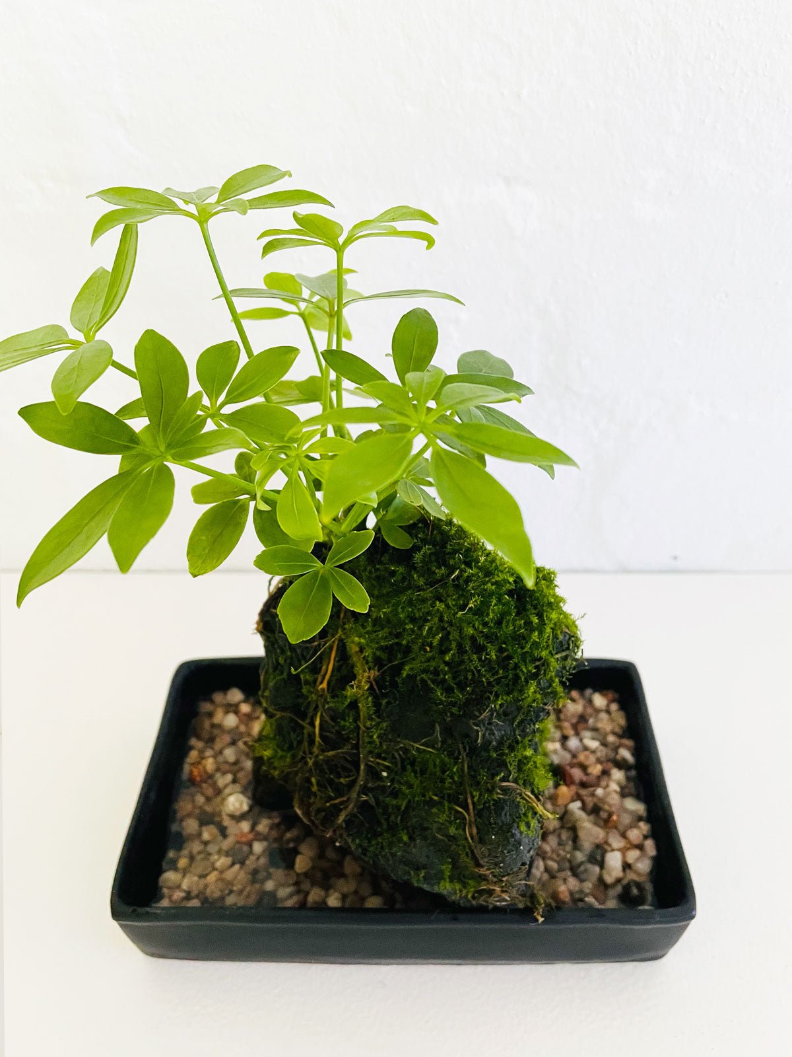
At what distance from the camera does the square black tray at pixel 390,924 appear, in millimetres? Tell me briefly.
Measured from the camera, the square black tray at pixel 390,924 is 538 millimetres away.
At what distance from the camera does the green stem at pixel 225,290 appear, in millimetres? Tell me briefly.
Measured from the camera, the green stem at pixel 225,290 is 475 millimetres away.
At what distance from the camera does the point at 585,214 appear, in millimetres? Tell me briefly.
Measured from the camera, the point at 585,214 is 696 millimetres away.
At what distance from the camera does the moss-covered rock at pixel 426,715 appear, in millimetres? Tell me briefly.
Measured from the camera, the moss-covered rock at pixel 426,715 is 519 millimetres away.
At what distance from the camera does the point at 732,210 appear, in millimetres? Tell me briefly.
Measured from the camera, the point at 732,210 is 693 millimetres away.
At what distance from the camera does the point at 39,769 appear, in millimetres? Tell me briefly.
Measured from the camera, the point at 39,769 is 675 millimetres away.
